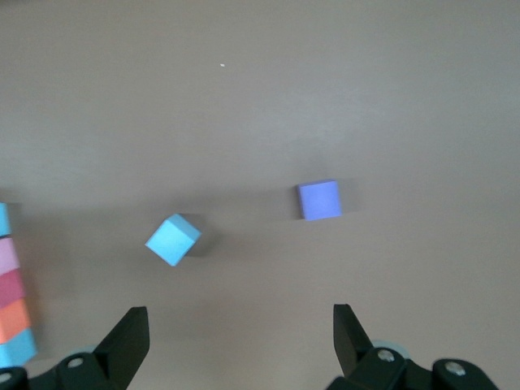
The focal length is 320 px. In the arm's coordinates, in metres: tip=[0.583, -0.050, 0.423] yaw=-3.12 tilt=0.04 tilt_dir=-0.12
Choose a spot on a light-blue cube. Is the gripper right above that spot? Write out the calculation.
Light-blue cube: at (175, 236)
Where the gripper would land: (262, 203)
Gap right in the image ≈ -0.147 m
Gap up in the image ≈ -0.047 m
Image right, in the arm's axes = (cos(yaw), sin(yaw)) = (cos(-3.12), sin(-3.12)) = (-1.000, -0.022)
Image up, in the arm's axes = (-sin(yaw), cos(yaw)) = (0.022, -1.000)
Move = gap right × image right + gap up × image up = -0.147 × (-1.000, -0.022) + (-0.047) × (0.022, -1.000) = (0.146, 0.050) m
New position = tip + move = (0.583, -0.050) + (0.146, 0.050) = (0.729, 0.000) m
Distance to move = √(0.146² + 0.050²) = 0.154 m
Lined up (within 0.02 m)? 0.154 ≥ 0.02, so no
